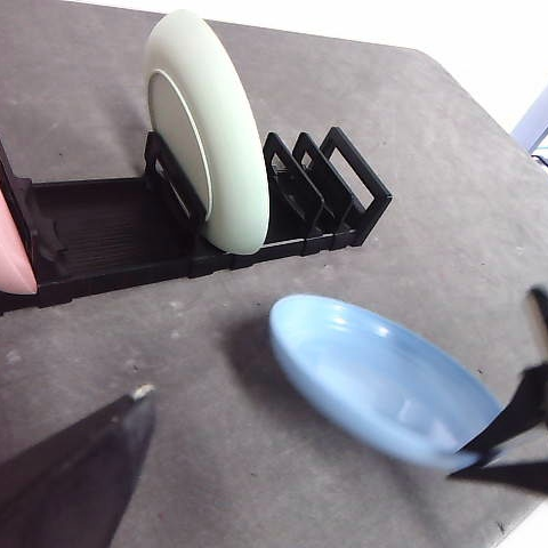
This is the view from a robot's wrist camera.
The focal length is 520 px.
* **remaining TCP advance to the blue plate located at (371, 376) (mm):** 273
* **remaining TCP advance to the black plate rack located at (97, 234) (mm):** 331
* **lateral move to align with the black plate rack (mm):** left 221
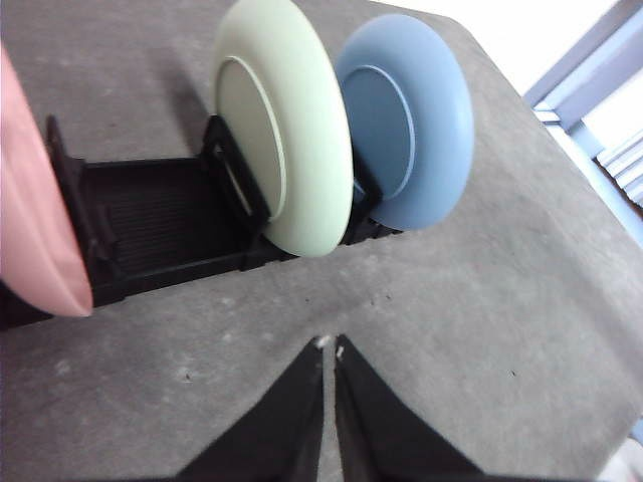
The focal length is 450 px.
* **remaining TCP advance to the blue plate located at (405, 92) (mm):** 277
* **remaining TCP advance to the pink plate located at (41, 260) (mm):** 80
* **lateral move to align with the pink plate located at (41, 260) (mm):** left 126
